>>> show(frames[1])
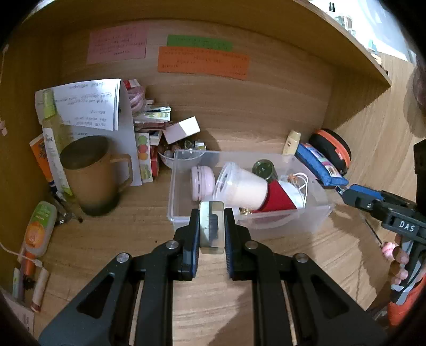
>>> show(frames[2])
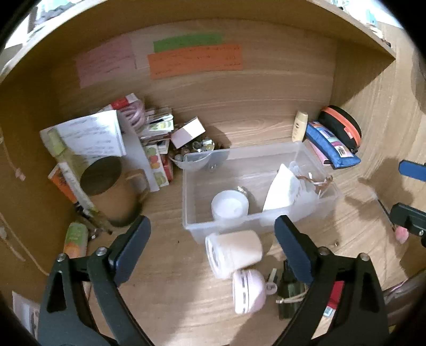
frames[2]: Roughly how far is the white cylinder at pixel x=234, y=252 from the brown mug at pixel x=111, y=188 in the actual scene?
About 8.1 in.

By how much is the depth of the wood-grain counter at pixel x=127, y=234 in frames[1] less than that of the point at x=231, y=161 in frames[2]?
4.9 in.

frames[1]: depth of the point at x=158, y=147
About 12.8 in.

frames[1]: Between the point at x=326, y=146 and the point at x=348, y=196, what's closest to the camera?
The point at x=348, y=196.

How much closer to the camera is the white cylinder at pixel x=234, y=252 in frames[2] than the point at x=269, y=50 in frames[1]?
4.7 in.

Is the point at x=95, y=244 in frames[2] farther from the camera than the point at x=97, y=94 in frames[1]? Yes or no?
Yes.

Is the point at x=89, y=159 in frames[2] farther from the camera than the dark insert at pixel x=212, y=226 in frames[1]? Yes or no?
Yes.

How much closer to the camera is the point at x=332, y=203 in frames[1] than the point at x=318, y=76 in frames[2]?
5.2 in.

